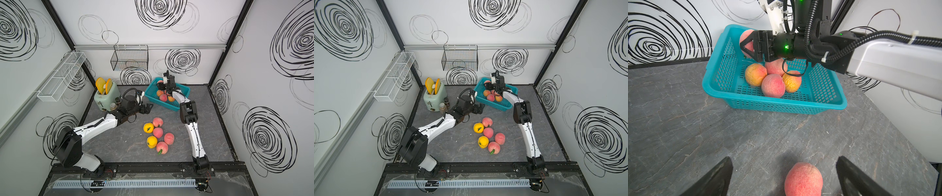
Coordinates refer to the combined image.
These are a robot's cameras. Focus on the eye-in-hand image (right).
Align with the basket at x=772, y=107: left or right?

left

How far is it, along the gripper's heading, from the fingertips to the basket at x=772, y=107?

7.9 in

